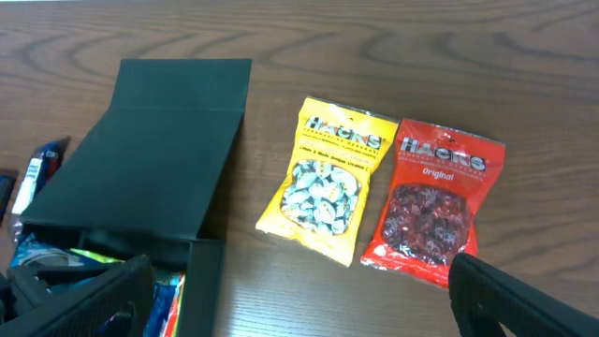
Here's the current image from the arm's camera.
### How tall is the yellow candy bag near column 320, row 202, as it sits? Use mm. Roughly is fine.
31

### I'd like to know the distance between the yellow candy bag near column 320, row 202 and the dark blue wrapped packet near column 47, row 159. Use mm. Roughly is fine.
368

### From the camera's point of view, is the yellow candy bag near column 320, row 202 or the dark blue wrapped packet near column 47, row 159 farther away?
dark blue wrapped packet

